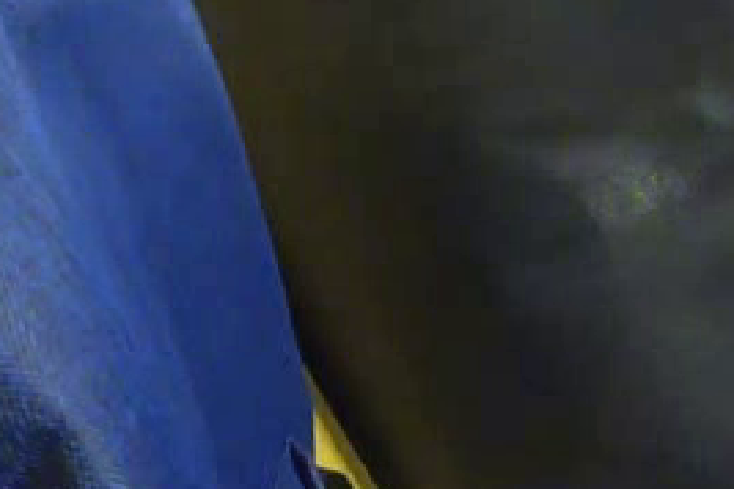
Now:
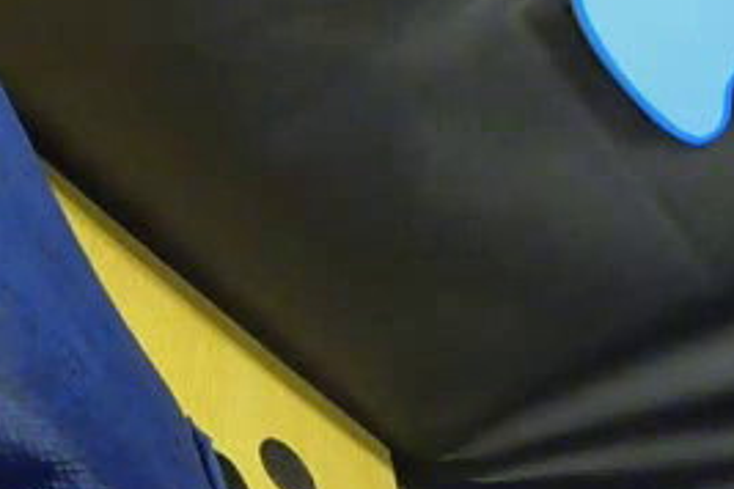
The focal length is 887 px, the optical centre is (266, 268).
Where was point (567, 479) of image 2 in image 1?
out of view
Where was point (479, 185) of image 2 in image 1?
[726, 390]
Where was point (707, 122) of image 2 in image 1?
out of view
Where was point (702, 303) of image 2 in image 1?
out of view
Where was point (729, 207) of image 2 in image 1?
out of view
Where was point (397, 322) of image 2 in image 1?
out of view
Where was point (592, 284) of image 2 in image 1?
out of view
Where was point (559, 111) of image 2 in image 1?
out of view
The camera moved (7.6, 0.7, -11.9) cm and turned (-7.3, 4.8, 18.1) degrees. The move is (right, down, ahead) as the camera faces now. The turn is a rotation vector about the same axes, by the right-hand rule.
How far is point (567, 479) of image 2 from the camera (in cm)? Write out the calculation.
Same point in image 1: out of view, so can't triangulate
Depth ≈ 73.3 cm
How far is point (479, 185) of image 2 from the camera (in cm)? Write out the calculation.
Same point in image 1: (726, 390)
Lens distortion: too large to triangulate
Depth ≈ 58.0 cm
